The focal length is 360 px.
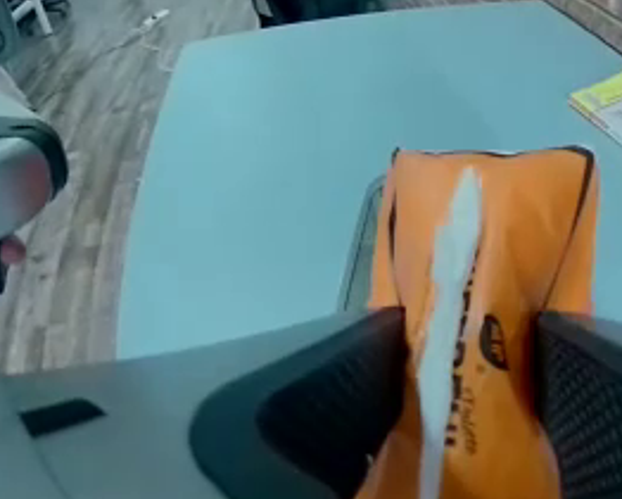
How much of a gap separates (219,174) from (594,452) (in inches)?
17.27

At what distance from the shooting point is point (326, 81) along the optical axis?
19.94 inches

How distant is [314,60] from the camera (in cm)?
54.7

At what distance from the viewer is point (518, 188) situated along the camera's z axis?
9.4cm

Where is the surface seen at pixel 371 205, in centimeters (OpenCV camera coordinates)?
(4.2, -3.0, 26.0)

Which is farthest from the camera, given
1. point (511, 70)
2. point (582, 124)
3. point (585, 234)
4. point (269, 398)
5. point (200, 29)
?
point (200, 29)

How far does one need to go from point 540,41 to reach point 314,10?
41.90 inches

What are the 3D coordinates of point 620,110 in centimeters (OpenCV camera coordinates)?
(40.9, -17.3, 33.5)

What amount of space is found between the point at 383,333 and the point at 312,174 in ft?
1.094

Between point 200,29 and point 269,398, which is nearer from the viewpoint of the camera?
point 269,398

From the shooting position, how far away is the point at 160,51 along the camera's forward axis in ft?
7.472

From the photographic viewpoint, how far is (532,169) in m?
0.095

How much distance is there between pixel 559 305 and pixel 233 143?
1.455ft

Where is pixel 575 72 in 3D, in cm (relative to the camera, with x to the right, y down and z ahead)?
(40.8, -27.3, 41.5)

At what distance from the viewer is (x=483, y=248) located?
0.094 meters

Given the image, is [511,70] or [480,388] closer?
[480,388]

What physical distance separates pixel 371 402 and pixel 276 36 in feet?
2.191

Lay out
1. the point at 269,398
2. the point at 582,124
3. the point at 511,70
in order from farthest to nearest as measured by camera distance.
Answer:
the point at 511,70 → the point at 582,124 → the point at 269,398

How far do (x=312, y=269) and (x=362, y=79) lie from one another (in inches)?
11.98

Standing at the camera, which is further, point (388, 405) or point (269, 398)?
point (388, 405)

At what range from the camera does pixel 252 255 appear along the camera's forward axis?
0.380 metres

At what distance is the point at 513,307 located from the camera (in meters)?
0.092

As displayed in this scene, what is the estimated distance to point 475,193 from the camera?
0.097 meters
